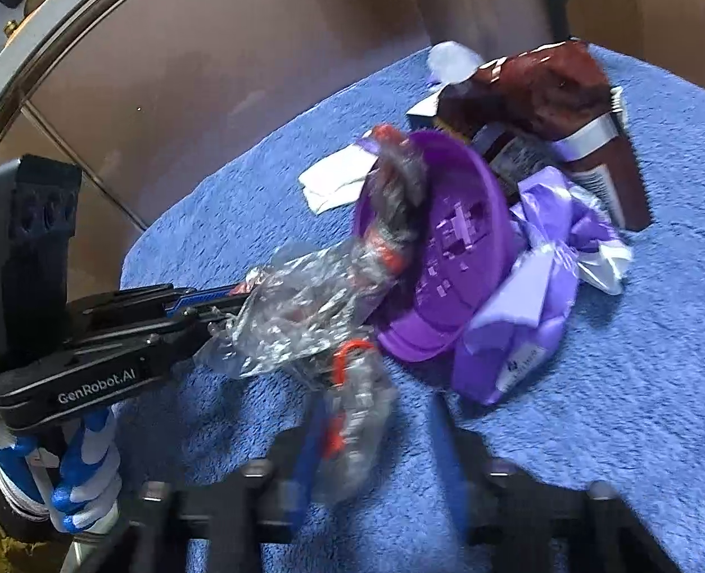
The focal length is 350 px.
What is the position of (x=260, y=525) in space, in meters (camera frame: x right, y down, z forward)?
(-0.021, 0.052, 0.061)

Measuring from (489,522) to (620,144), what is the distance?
0.444ft

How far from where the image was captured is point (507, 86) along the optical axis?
9.9cm

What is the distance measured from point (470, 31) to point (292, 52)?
207 millimetres

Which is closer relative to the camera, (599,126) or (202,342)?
(599,126)

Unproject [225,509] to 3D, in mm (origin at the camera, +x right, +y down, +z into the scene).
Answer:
(-29, 47, 60)

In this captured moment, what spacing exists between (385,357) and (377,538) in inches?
2.85

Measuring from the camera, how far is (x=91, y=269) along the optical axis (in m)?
0.379

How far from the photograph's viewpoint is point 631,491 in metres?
0.067

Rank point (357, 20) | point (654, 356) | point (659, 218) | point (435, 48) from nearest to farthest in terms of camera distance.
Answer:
point (654, 356), point (659, 218), point (435, 48), point (357, 20)

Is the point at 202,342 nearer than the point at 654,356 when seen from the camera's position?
No

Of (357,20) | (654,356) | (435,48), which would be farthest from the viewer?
(357,20)

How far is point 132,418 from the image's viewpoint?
0.196m

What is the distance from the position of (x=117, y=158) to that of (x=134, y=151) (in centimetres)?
2.3

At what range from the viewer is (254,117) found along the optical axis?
0.373 metres

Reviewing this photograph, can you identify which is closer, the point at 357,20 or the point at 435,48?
the point at 435,48

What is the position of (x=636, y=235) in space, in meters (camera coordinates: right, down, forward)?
(0.127, -0.026, 0.116)

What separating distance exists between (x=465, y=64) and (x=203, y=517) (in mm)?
234

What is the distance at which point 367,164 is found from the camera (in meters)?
0.226

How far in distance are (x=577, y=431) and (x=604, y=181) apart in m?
0.095

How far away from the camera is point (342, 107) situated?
0.327 metres

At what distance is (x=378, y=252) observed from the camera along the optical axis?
12.7cm

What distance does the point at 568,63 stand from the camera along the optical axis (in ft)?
0.276
